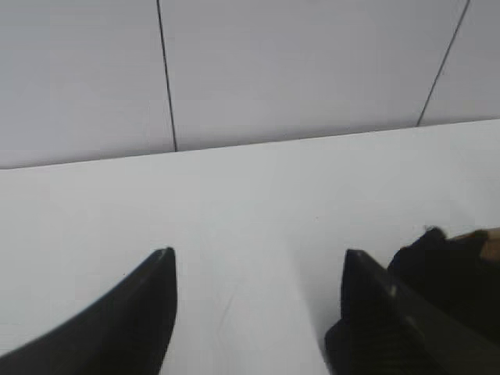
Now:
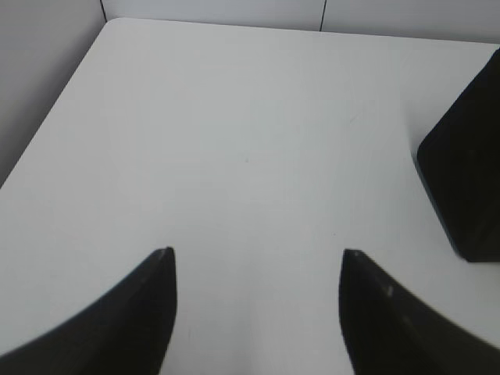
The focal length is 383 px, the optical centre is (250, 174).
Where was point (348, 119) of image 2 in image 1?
[223, 289]
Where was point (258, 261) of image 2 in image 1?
out of view
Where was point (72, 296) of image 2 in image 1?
out of view
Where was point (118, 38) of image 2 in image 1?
out of view
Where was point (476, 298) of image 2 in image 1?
out of view
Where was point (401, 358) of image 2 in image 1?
on the gripper
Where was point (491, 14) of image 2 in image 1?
[365, 94]
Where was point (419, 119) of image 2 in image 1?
[315, 262]
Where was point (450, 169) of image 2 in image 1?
out of view
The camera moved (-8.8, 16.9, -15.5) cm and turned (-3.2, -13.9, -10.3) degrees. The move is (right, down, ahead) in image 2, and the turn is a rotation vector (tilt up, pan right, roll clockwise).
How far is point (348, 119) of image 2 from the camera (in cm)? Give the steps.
In image 1: (223, 289)
Lens distortion: small
With the camera's turn undone = (223, 289) rotated by (3.2, 13.9, 10.3) degrees = (298, 268)
Parallax in y = 268 − 119 = 149 px
Pixels from centre = 268 − 174 = 94 px
Depth = (focal length × move down − pixels from centre × move ahead) ÷ parallax = (383 × 16.9 − 94 × (-15.5)) ÷ 149 = (6472.7 − (-1457)) ÷ 149 = 7929.7 ÷ 149 = 53.2 cm
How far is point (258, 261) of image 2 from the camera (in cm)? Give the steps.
In image 1: out of view, so can't triangulate
Estimated depth ≈ 38.4 cm
